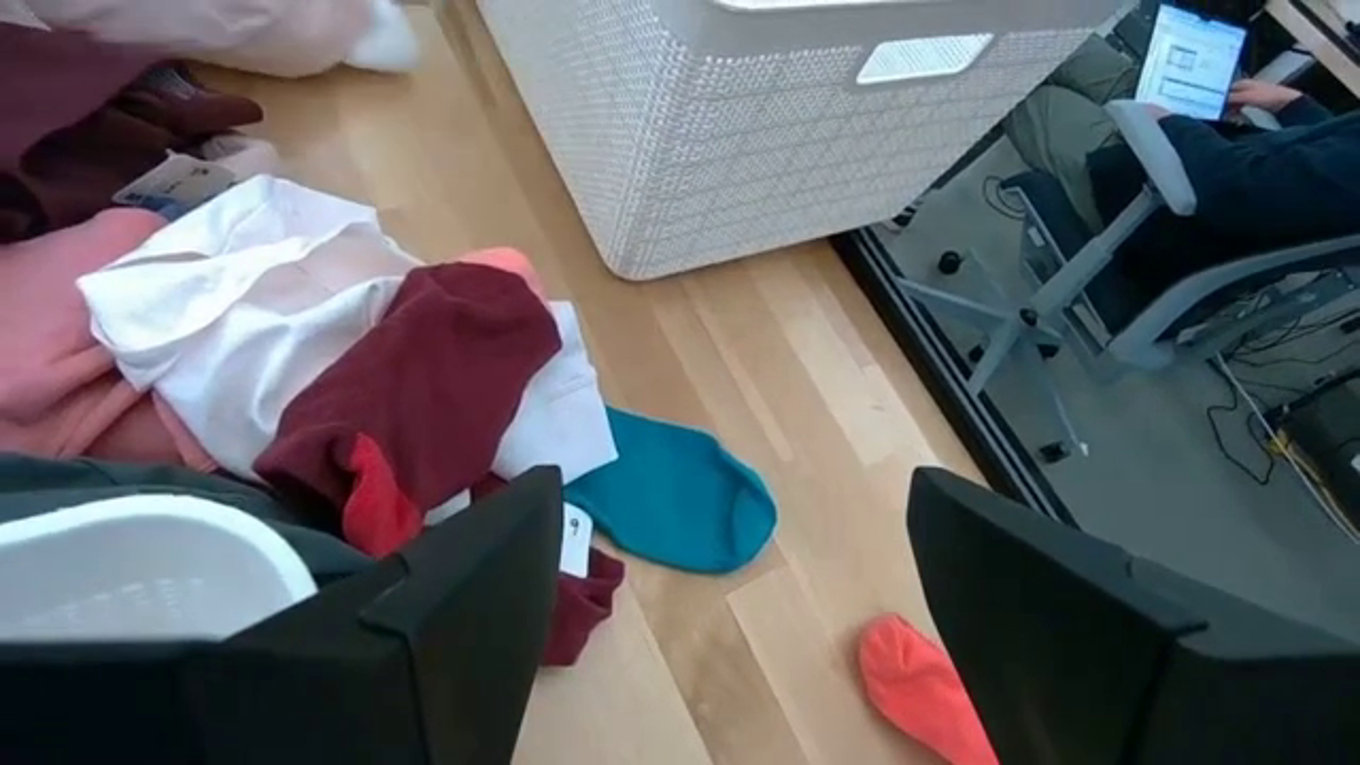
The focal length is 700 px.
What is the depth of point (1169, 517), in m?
1.805
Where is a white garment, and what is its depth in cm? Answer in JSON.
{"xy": [234, 307], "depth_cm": 24.1}
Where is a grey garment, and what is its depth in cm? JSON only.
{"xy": [1059, 126], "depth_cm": 145.3}
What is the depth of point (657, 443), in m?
0.395
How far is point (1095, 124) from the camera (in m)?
1.390
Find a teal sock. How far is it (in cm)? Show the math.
Location: (676, 500)
Edge pixels: (643, 557), (710, 436)
Apparent size = √((710 - 643)² + (557 - 436)²) = 138 px
Physical size ≈ 7.7 cm
Distance from the camera = focal length × physical size / apparent size = 700 × 7.7 / 138 = 39.1 cm
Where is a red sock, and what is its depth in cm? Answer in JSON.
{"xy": [914, 683], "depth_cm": 36.1}
